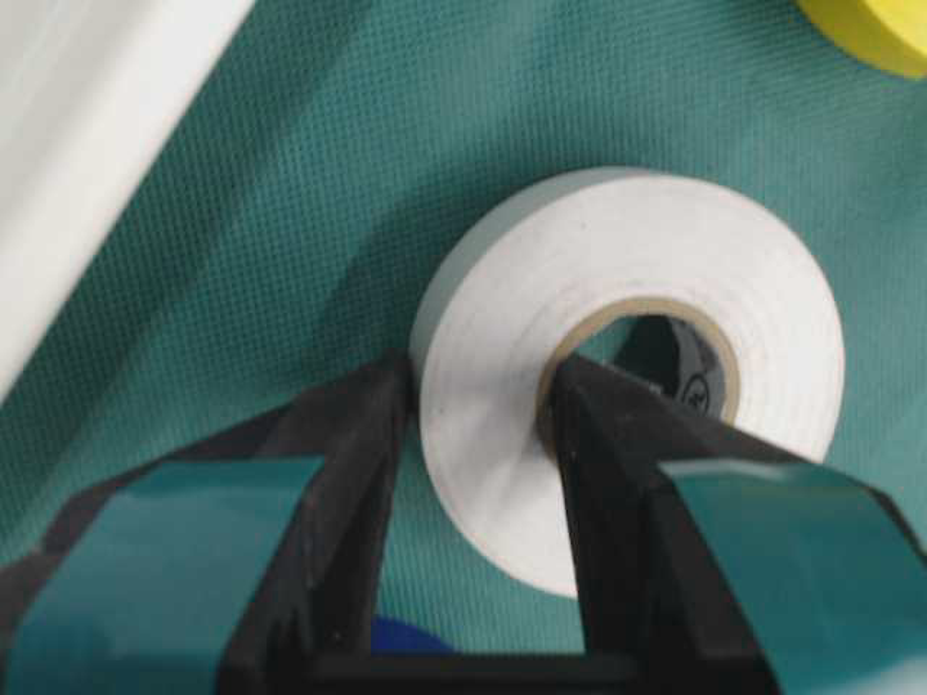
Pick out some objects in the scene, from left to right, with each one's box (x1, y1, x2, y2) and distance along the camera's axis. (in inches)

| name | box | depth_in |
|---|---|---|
| white plastic object | [0, 0, 253, 401] | 4.1 |
| blue round object | [371, 617, 452, 653] | 7.0 |

